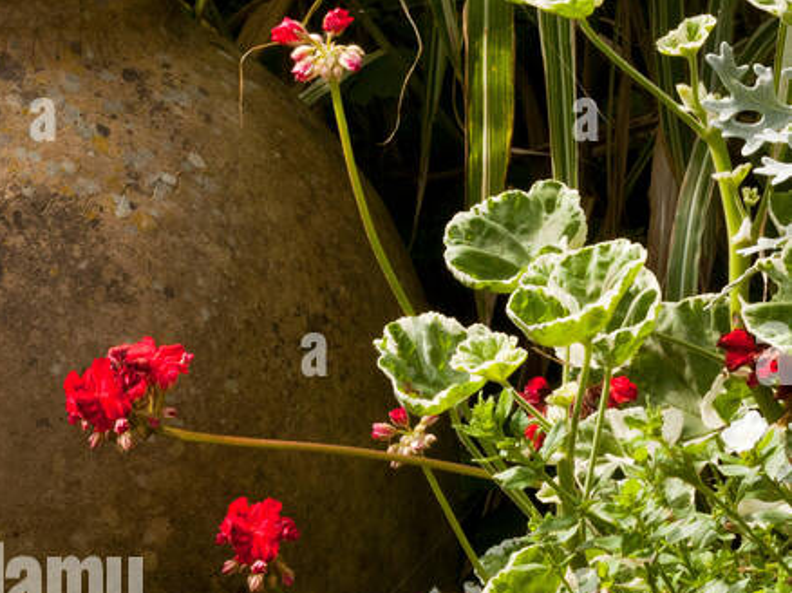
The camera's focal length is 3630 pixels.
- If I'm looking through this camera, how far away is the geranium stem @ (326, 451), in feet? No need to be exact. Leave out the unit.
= 6
